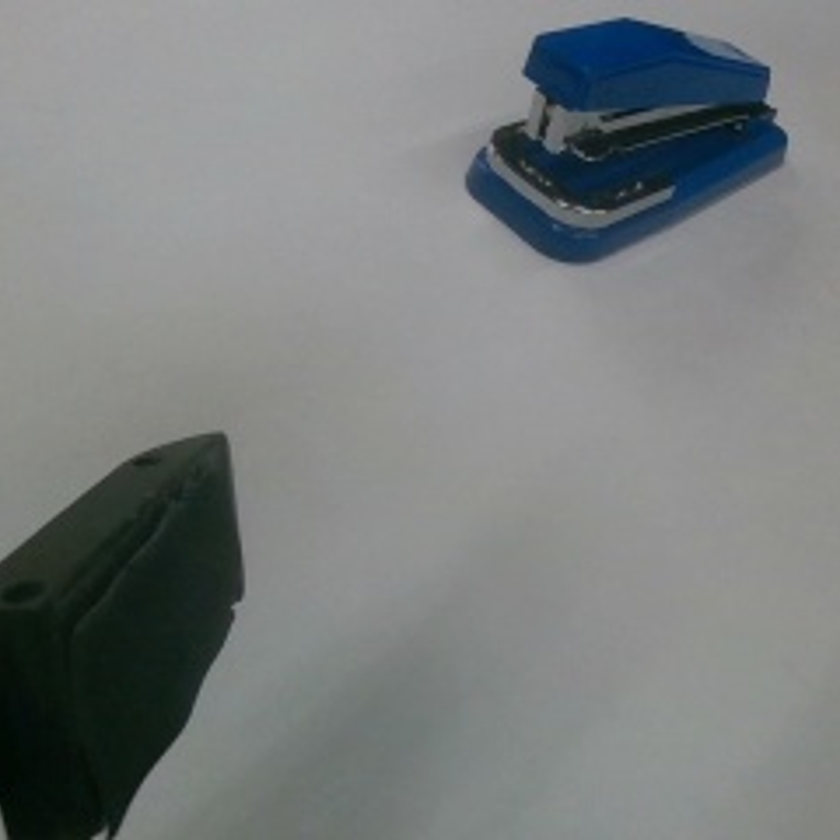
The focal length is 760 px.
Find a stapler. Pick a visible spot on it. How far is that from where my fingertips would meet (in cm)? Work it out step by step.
Where the fingertips would meet: pixel (548, 470), depth ≈ 11.4 cm
Stapler: pixel (649, 131), depth ≈ 25.2 cm
Ahead = object depth - fingertip depth = 25.2 - 11.4 = 13.8 cm
Right of the fingertips ≈ 4.5 cm
Down from the fingertips ≈ -10.4 cm
Straight-line distance = sqrt(ahead^2 + right^2 + down^2) = sqrt(13.8^2 + 4.5^2 + (-10.4)^2) = 17.9 cm
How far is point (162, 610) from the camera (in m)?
0.076
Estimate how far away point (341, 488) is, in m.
0.177
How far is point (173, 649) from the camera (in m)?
0.078
